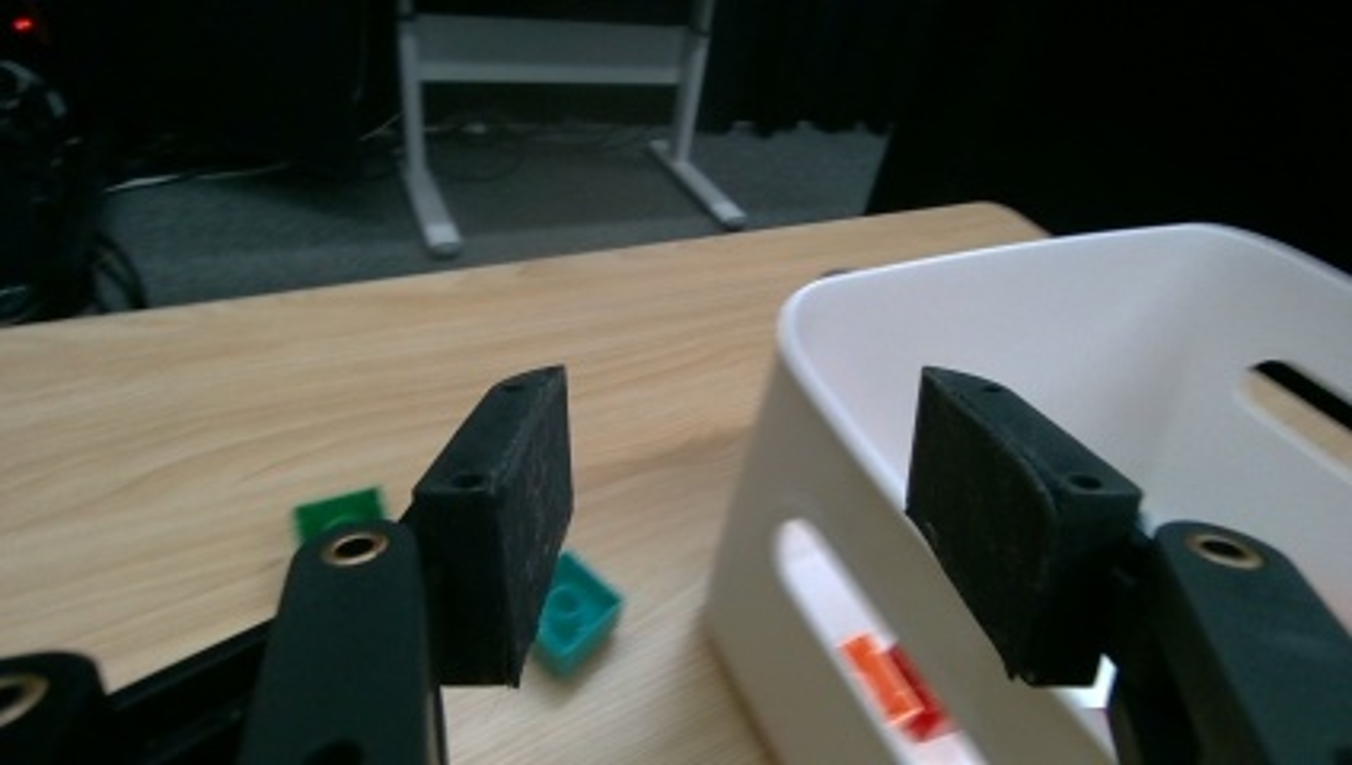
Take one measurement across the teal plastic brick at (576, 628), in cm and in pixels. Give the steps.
Real span ~ 3.6 cm
Endpoints: (564, 673), (593, 571)
Span in the image = sqrt((593 - 564)**2 + (673 - 571)**2) = 106 px
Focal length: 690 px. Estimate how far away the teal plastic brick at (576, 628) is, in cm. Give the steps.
Depth = focal length * real span / span in the image = 690 * 3.6 / 106 = 23.4 cm
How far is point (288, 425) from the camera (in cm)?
31.5
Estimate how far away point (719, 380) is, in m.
0.393
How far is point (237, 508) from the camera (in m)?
0.280
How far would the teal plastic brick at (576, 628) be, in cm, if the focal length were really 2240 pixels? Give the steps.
Depth = focal length * real span / span in the image = 2240 * 3.6 / 106 = 76.1 cm
